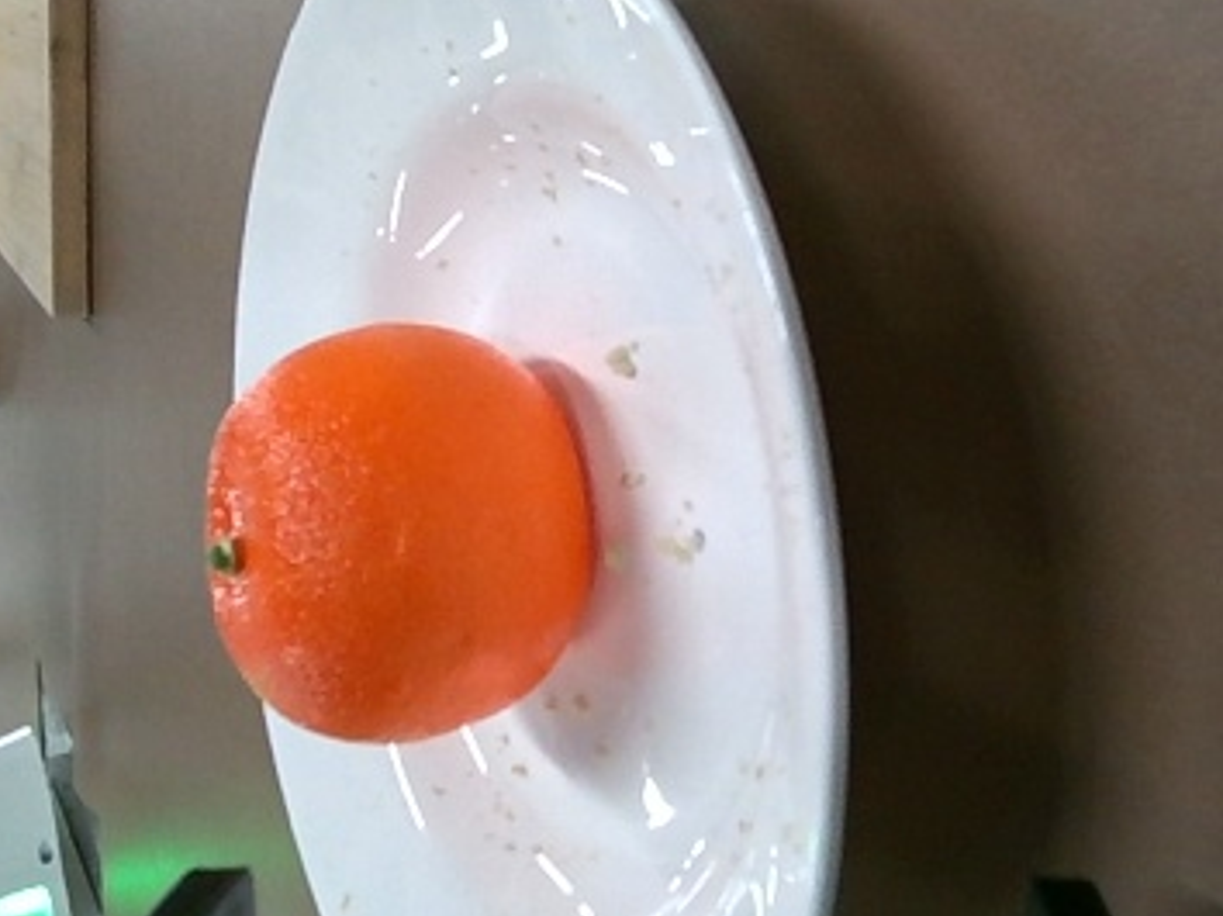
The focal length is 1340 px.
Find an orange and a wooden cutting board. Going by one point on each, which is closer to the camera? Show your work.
Orange: at (399, 523), depth ~ 21.4 cm
Wooden cutting board: at (22, 160), depth ~ 66.9 cm
Depths: 21.4 < 66.9
Answer: orange
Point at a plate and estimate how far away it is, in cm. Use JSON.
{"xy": [575, 893], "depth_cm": 24.8}
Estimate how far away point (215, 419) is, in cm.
47.1
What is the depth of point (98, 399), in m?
0.63
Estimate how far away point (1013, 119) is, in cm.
16.7
